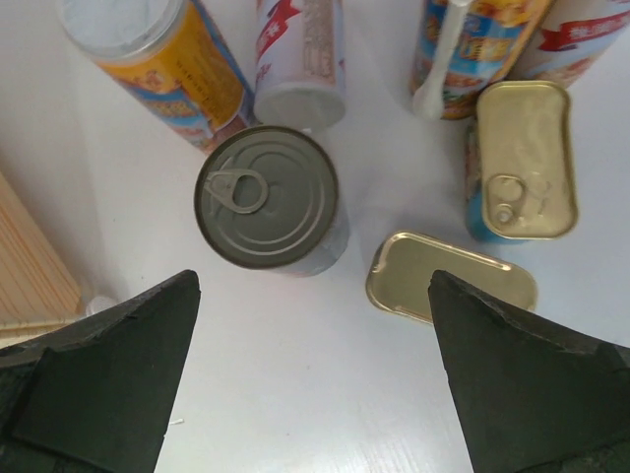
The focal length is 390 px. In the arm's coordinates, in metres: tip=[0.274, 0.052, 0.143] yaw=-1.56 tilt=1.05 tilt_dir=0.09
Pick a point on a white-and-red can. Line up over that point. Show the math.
White-and-red can: at (578, 29)
Spot straight below the gripper: (338, 286)
Offset right in the image ≈ 0.143 m
Offset up in the image ≈ 0.142 m
Image right, in the arm's axes = (cos(yaw), sin(yaw)) = (cos(-1.56), sin(-1.56)) = (0.011, -1.000)
Image up, in the arm's axes = (-sin(yaw), cos(yaw)) = (1.000, 0.011)
Move = offset right · image right + offset up · image up = 0.143 · (0.011, -1.000) + 0.142 · (1.000, 0.011) = (0.144, -0.141) m
New position = tip + move = (0.274, 0.052) + (0.144, -0.141) = (0.418, -0.089) m
Length of the move = √(0.144² + (-0.141)²) = 0.202 m
Lined up to begin with (within 0.02 m)? 0.202 ≥ 0.02, so no
